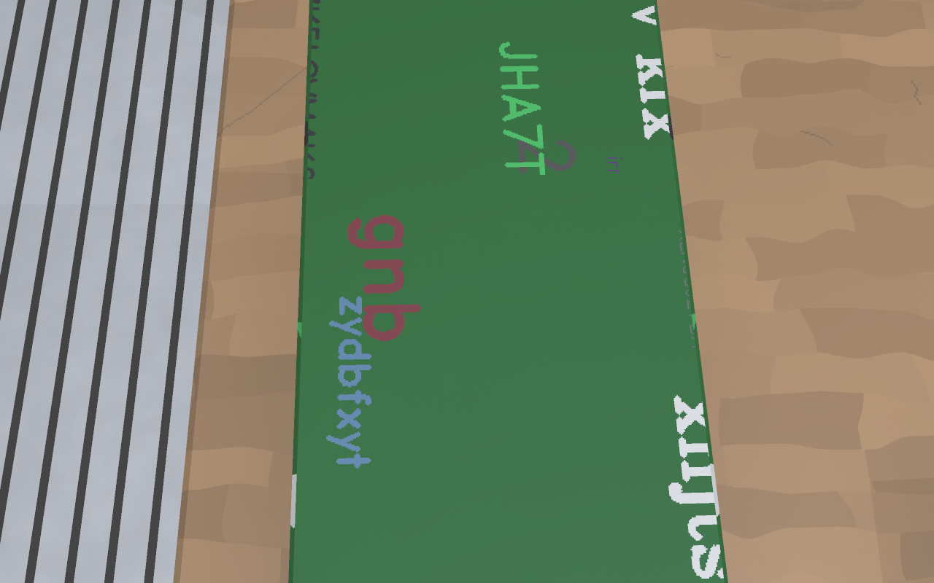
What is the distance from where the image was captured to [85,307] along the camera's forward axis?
977 mm

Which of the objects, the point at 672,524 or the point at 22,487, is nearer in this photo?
the point at 672,524

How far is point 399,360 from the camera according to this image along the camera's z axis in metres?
0.16

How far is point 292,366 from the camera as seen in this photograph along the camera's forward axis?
24.2cm

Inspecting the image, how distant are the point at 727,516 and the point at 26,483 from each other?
83.3cm

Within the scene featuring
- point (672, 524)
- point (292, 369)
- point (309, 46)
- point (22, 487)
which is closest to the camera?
point (672, 524)

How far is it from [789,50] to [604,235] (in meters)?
0.14

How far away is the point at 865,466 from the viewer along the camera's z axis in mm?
235

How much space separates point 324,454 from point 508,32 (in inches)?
3.32

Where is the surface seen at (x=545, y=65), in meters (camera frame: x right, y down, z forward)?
(0.014, -0.041, 0.181)

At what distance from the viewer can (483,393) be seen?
0.16 m

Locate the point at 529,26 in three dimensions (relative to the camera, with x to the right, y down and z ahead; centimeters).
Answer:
(1.2, -4.9, 18.4)

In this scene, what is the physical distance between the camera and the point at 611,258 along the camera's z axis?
6.57 inches

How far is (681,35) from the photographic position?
280mm

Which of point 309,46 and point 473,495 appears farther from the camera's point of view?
point 309,46

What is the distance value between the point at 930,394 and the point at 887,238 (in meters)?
0.04

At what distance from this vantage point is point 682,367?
0.16 meters

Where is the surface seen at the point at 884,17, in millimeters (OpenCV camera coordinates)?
(119, -78, 284)

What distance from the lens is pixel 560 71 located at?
0.593 feet

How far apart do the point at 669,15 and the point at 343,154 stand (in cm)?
14.5

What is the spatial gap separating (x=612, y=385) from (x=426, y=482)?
33mm

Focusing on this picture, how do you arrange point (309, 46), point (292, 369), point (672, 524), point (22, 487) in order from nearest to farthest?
1. point (672, 524)
2. point (309, 46)
3. point (292, 369)
4. point (22, 487)

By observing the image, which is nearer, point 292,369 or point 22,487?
point 292,369
